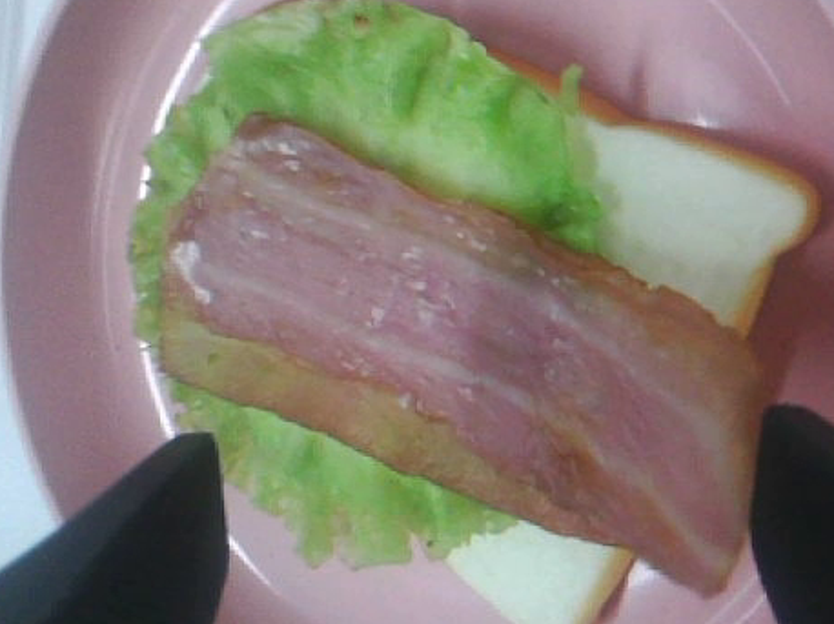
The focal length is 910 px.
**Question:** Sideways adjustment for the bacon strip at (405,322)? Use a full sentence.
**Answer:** The left/right displacement of the bacon strip at (405,322) relative to the tool tip is 1.2 centimetres left.

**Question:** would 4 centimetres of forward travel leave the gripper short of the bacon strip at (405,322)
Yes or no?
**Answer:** Yes.

